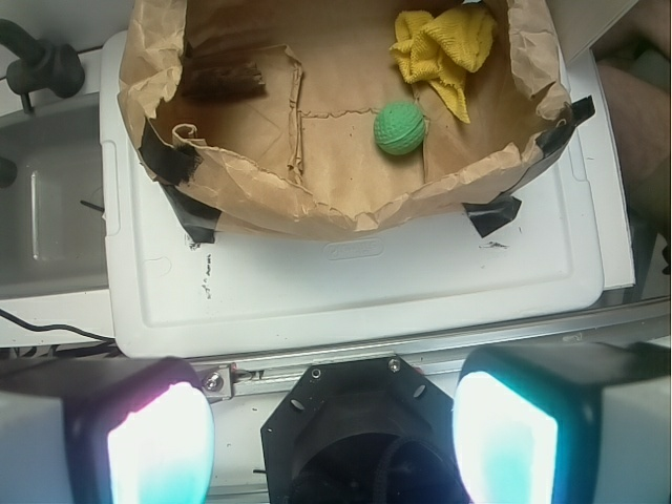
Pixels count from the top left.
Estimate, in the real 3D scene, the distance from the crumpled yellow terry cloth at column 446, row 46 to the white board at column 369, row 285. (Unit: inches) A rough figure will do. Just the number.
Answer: 8
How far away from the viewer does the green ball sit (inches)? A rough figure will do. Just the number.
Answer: 10
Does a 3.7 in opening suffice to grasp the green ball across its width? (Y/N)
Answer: Y
